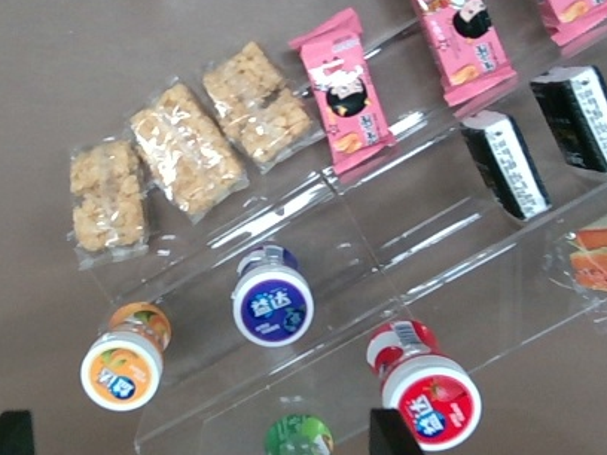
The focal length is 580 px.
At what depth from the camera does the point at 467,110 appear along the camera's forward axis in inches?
19.12

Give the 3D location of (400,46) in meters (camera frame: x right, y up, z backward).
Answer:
(0.088, 0.166, -0.532)

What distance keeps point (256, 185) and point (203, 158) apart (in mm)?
65

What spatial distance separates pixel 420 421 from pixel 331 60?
28.1cm

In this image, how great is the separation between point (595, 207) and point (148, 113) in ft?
1.209

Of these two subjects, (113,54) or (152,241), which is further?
(152,241)

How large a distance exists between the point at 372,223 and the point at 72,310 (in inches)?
12.21

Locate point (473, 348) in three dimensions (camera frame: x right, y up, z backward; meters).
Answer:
(0.161, -0.116, -0.568)

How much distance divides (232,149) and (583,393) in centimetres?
43.8

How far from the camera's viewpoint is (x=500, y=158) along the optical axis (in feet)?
1.365

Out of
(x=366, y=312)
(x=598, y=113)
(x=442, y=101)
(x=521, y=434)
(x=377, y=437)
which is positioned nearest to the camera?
(x=377, y=437)

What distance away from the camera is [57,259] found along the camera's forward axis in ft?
1.785

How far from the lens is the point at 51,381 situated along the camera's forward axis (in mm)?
569

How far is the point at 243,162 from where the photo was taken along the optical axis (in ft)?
1.755

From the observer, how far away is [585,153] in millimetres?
433

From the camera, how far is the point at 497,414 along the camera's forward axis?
2.028 feet

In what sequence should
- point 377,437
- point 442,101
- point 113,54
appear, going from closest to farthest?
1. point 377,437
2. point 113,54
3. point 442,101

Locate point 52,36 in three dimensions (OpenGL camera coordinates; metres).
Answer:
(-0.231, 0.177, -0.503)

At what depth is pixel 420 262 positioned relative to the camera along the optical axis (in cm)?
57.6

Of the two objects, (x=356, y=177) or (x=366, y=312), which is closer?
(x=356, y=177)

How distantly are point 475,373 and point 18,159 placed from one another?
0.503 m

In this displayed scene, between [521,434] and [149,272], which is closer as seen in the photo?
[149,272]

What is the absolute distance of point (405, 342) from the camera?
393mm
